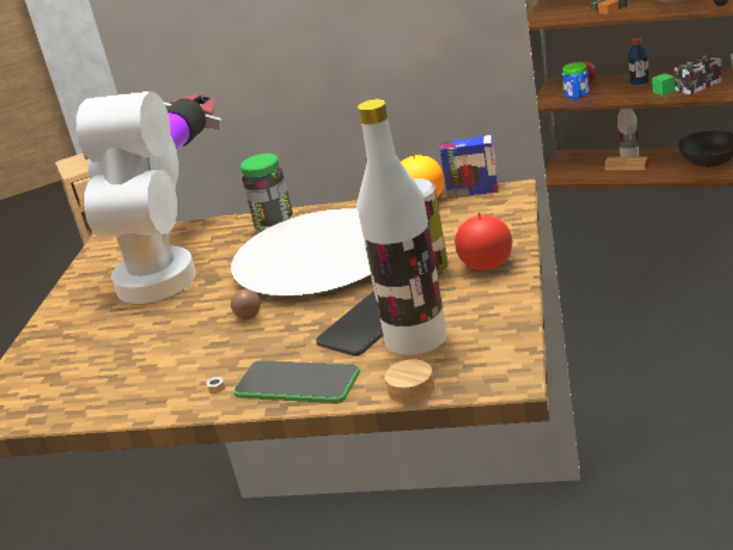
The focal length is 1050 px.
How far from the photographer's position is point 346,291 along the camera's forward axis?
1401 millimetres

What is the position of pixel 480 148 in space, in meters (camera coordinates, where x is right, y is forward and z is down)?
(0.168, 1.548, -0.186)

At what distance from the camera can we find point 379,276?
120.2 cm

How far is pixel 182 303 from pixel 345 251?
0.795 feet

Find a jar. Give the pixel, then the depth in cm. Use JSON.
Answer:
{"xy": [266, 190], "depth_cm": 156.2}

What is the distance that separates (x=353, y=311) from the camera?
1.337 metres

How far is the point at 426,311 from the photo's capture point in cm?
121.8

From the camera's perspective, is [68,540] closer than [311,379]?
No

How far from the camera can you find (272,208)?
1.577 metres

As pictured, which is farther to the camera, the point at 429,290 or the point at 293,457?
the point at 293,457

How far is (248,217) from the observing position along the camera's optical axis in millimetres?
1671

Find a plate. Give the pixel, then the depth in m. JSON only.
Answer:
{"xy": [304, 255], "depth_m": 1.509}

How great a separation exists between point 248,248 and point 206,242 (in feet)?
0.364

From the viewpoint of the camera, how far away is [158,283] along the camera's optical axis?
1.458 metres

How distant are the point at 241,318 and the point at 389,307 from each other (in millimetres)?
250

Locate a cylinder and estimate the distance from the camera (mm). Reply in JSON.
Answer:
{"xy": [410, 381], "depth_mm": 1155}

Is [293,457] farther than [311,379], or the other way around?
[293,457]

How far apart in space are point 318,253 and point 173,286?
0.693ft

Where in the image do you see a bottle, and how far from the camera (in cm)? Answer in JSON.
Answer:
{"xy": [398, 244], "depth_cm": 117.0}

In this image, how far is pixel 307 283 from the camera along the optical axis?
4.700 feet

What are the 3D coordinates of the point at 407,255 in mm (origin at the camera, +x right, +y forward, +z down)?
(46, 1178, -22)
